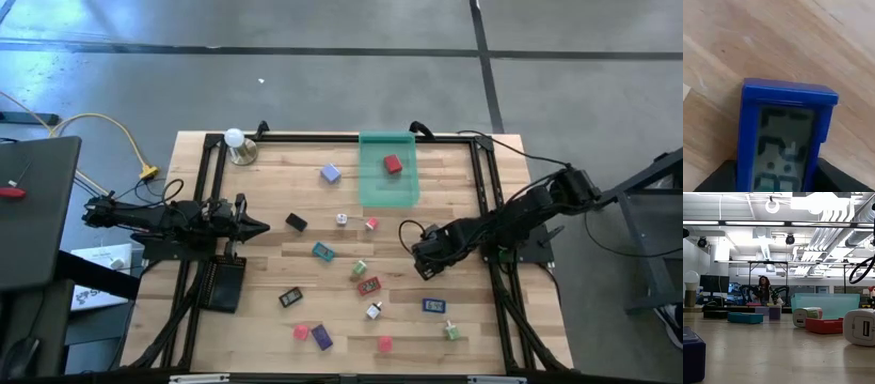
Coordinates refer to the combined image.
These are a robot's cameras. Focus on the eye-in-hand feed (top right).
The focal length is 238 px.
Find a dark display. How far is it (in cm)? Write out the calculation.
Position in the image: (781, 160)
Edge pixels: (754, 155), (805, 161)
Span in pixels = √((805 - 754)² + (161 - 155)²) = 51 px
True span ≈ 2.1 cm
Depth = focal length × true span / span in pixels = 238 × 2.1 / 51 = 9.8 cm
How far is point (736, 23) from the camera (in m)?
0.09
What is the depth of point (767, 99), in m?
0.08
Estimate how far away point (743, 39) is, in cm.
9.1
